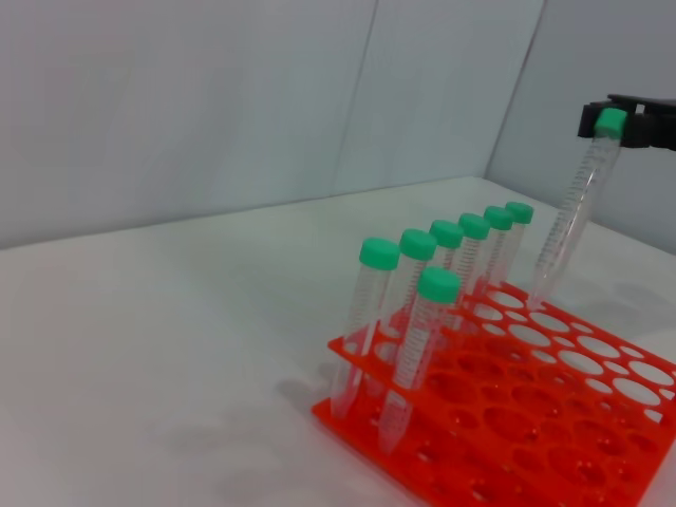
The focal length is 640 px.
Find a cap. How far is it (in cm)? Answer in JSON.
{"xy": [378, 254], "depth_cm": 33.7}
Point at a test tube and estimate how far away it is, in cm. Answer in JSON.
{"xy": [439, 284], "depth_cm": 31.8}
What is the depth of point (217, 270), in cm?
53.5
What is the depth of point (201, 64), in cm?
55.8
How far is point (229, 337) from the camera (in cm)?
45.1
